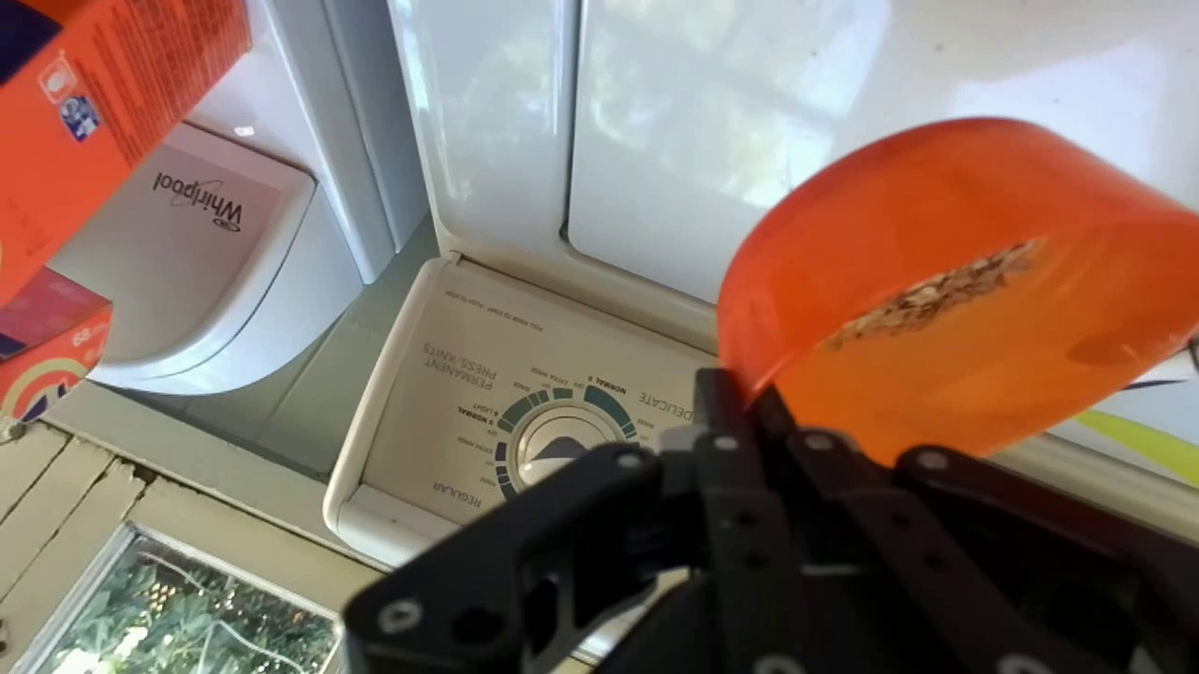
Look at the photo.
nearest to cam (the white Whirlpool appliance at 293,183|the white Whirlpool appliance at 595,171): white Whirlpool appliance at 595,171
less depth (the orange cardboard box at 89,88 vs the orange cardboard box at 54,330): orange cardboard box at 89,88
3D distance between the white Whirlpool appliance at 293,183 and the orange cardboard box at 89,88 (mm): 168
